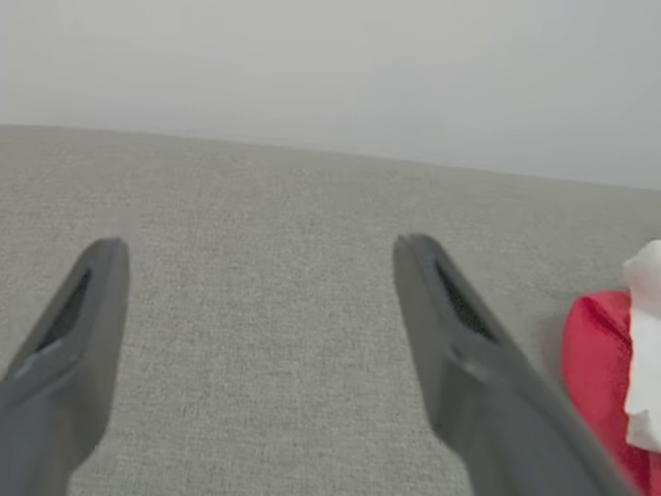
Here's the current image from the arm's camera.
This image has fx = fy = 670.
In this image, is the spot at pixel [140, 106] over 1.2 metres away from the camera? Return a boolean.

false

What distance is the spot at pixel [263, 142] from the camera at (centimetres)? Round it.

66

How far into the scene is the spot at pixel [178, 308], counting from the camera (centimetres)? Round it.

34

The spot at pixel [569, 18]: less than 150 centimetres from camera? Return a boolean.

true

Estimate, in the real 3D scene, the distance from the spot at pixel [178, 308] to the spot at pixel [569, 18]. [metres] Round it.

0.48

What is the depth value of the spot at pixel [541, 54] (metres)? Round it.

0.64

